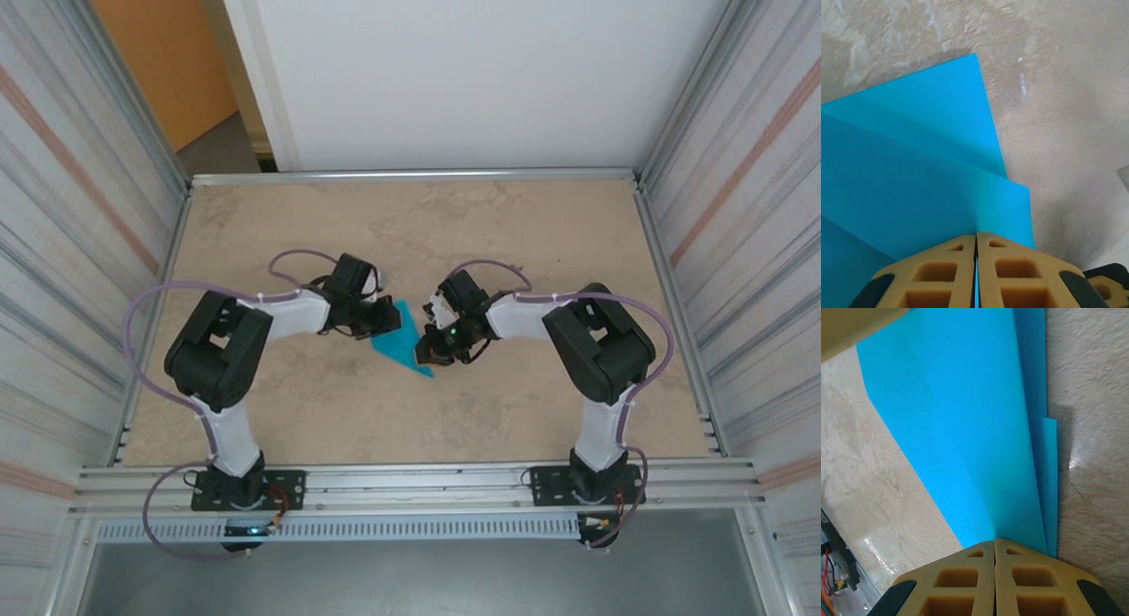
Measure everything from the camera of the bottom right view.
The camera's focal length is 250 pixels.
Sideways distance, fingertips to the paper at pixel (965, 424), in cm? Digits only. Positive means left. +1.1
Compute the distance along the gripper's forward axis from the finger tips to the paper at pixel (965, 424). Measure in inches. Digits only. 0.3
